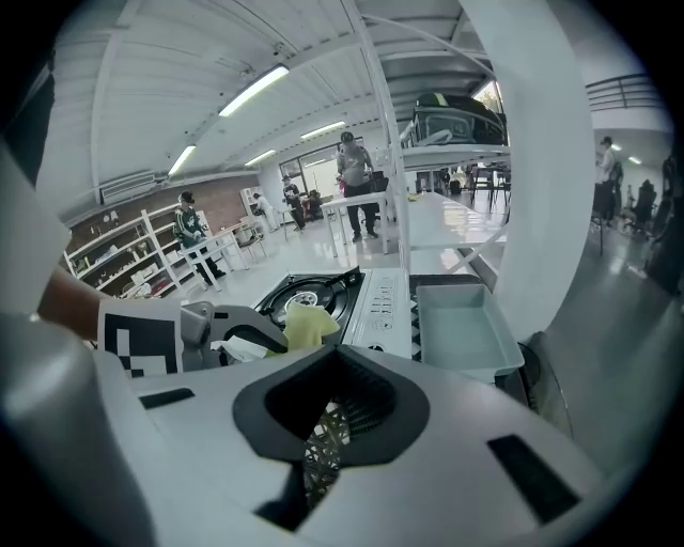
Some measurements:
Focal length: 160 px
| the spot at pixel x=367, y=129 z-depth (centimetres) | 384 |
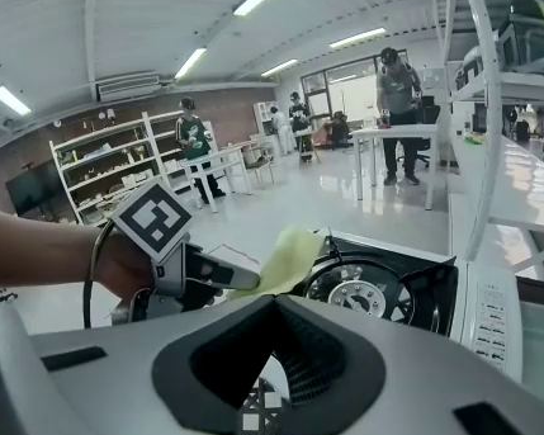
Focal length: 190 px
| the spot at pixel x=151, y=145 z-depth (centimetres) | 363 |
